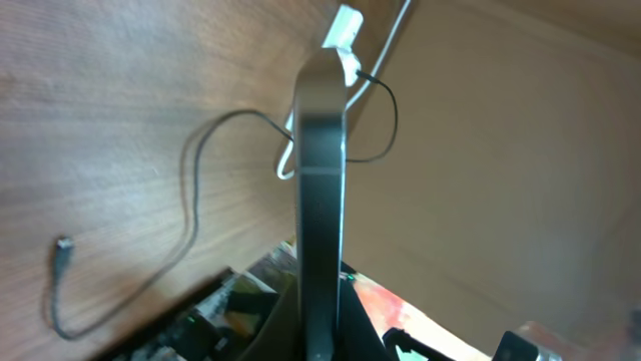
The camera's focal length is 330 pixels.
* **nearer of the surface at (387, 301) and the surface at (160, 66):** surface at (160, 66)
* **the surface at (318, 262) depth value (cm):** 6.1
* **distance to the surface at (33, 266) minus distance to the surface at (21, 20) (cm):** 8.6
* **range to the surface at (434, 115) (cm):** 83.3
